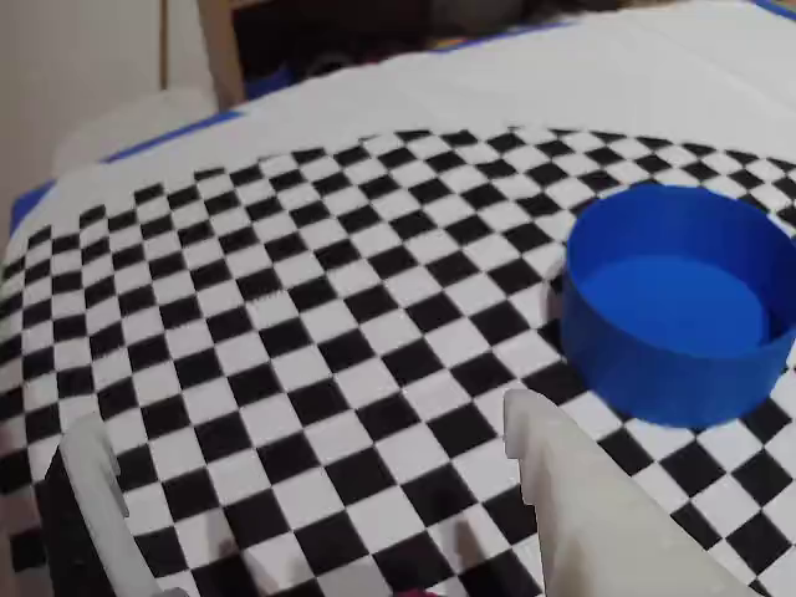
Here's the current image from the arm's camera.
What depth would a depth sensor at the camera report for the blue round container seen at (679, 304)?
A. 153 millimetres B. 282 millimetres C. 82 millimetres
B. 282 millimetres
